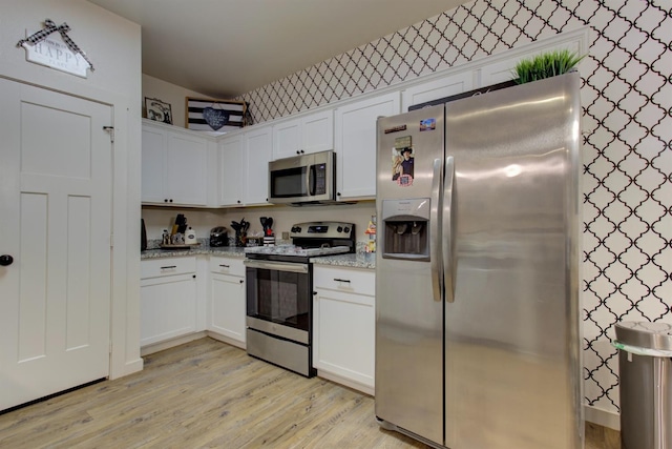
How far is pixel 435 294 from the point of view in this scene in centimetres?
160

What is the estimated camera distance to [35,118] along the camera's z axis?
2109 millimetres

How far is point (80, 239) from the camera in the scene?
2.29 m

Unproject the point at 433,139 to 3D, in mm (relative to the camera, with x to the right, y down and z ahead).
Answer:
(484, -423, 1630)

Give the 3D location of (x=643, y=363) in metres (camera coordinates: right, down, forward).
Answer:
(1.41, 0.64, 1.50)

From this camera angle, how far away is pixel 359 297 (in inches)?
86.2

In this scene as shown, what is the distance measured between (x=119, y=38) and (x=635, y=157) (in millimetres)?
3524

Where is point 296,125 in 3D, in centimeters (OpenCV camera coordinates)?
(-36, -90, 300)

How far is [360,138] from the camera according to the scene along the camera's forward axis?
258cm

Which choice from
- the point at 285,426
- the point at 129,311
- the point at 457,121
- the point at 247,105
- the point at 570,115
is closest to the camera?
the point at 570,115

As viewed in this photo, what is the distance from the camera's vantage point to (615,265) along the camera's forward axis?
6.14ft

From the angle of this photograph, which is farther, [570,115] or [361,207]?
[361,207]

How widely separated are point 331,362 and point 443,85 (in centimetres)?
208

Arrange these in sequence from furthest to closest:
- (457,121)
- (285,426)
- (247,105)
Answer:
(247,105) > (285,426) > (457,121)

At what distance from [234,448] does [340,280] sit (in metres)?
1.11

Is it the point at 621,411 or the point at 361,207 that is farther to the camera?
the point at 361,207

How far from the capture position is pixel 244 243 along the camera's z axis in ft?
12.3

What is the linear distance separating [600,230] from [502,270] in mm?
960

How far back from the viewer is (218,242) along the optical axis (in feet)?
12.6

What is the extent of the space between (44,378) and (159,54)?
2.78 meters

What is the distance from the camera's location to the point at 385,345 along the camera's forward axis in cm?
181

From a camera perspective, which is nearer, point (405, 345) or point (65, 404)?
point (405, 345)

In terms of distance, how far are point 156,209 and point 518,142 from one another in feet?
11.2
